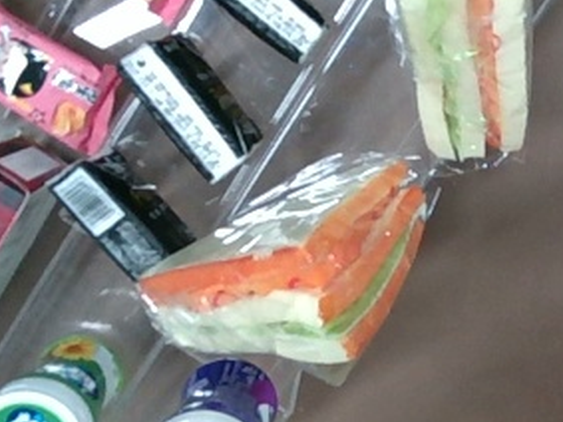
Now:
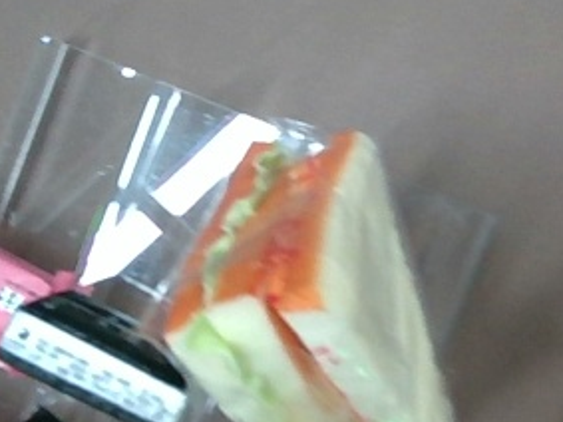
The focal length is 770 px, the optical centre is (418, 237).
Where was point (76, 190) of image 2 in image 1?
out of view
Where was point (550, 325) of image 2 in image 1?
out of view
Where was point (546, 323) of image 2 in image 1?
out of view
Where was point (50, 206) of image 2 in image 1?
out of view
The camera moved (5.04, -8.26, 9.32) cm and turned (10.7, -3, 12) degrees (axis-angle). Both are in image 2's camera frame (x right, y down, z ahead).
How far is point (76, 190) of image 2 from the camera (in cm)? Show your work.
In image 1: out of view, so can't triangulate
Depth by eye ~ 43.2 cm
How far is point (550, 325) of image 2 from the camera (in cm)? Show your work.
In image 1: out of view, so can't triangulate
Depth by eye ~ 44.5 cm
